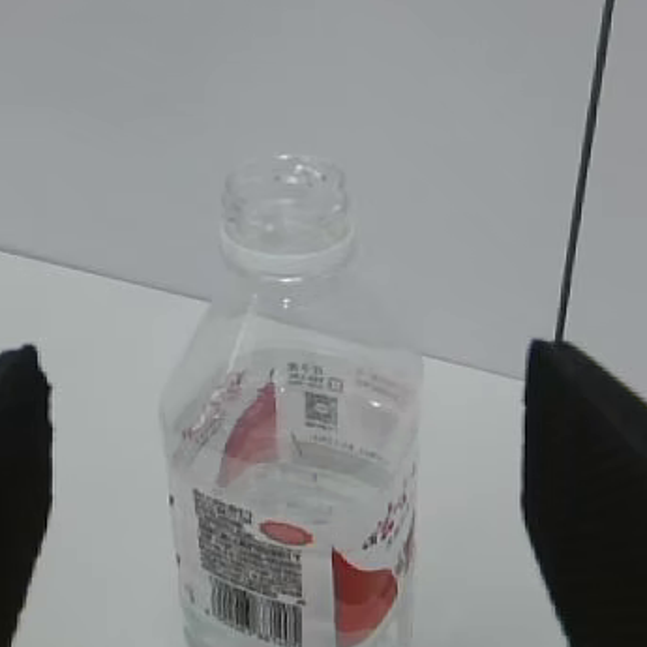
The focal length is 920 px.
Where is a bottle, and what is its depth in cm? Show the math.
Location: (293, 392)
Opposite edges: (164, 426), (417, 426)
Apparent span = 417 - 164 = 253 px
Real span ~ 6.7 cm
Distance = focal length * real span / apparent span = 920 * 6.7 / 253 = 24.4 cm
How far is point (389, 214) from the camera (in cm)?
49.8
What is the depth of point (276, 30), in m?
0.476
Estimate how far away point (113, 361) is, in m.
0.531
